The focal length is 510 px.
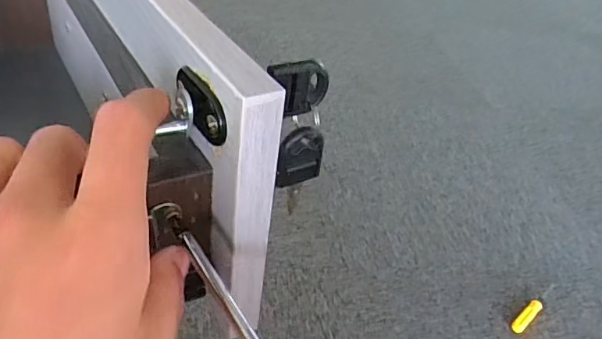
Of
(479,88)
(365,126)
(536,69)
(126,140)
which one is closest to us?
(126,140)

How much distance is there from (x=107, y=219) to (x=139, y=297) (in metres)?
0.023

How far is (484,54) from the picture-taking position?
166.9cm

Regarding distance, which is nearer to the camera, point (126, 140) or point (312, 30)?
point (126, 140)

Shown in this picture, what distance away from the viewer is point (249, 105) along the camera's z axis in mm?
165

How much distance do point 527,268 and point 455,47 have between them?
3.241ft

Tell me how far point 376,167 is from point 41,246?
0.958 meters

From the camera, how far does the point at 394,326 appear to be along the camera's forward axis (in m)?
0.754

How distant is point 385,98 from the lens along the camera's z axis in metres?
1.315

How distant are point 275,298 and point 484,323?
0.314 meters

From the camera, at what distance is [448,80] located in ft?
4.728

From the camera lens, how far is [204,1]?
72.30 inches

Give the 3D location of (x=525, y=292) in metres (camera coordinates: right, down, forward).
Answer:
(0.358, 0.198, 0.840)

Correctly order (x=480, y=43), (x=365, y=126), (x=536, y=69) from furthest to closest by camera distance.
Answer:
1. (x=480, y=43)
2. (x=536, y=69)
3. (x=365, y=126)

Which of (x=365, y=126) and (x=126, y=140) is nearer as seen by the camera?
(x=126, y=140)

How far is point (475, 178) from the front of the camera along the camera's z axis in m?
1.071

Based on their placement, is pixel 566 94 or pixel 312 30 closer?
pixel 566 94

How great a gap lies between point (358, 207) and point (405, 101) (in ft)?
1.487

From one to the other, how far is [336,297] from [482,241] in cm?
31.1

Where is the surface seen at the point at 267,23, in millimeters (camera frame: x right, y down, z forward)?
(-113, -486, 1700)

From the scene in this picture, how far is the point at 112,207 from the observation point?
141 mm

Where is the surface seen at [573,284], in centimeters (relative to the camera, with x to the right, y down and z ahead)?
(44.2, 18.8, 85.7)

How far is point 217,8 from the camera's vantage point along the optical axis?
5.948 ft
